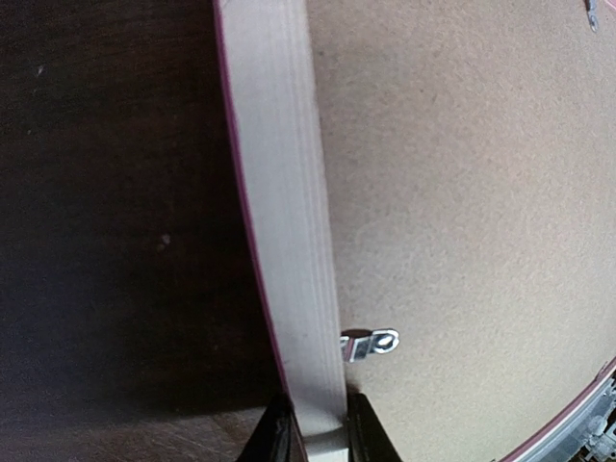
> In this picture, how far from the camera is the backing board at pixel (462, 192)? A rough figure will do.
80 mm
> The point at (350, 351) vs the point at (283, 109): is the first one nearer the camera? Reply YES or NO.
NO
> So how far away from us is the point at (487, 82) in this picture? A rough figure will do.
71 mm
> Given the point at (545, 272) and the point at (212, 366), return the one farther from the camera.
the point at (545, 272)
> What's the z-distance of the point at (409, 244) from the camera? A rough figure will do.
81 mm
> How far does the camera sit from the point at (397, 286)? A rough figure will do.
84 mm
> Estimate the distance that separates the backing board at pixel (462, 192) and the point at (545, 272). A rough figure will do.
66 mm
